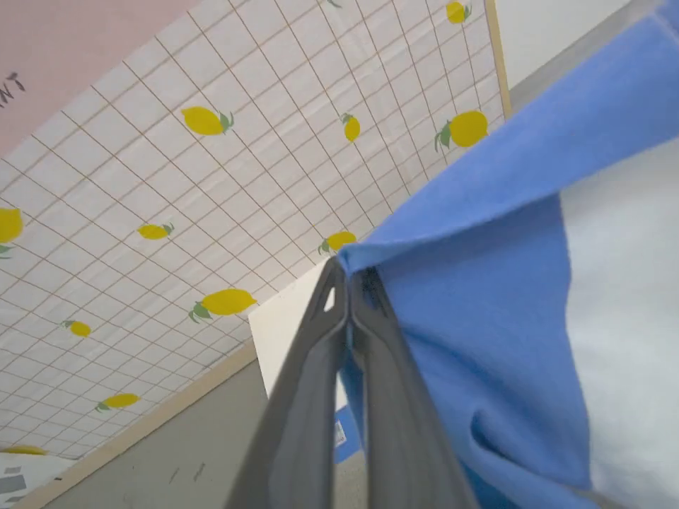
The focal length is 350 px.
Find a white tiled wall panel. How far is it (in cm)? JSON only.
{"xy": [167, 177], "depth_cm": 52.4}
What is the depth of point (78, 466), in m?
0.838
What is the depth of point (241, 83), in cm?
48.9
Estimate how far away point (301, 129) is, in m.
0.561
